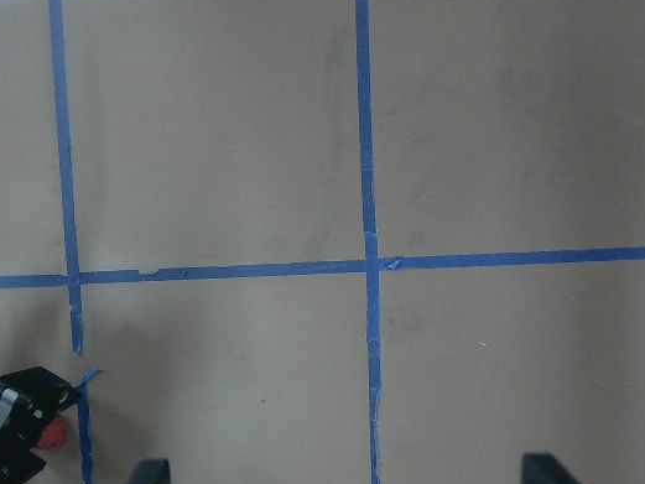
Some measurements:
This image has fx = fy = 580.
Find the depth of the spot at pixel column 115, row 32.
0.456 metres

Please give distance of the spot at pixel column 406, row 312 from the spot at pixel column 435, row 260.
0.048 metres

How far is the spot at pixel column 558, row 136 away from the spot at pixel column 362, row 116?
0.155 metres

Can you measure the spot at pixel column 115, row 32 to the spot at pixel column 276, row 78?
0.133 metres

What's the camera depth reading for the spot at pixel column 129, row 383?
0.467 metres

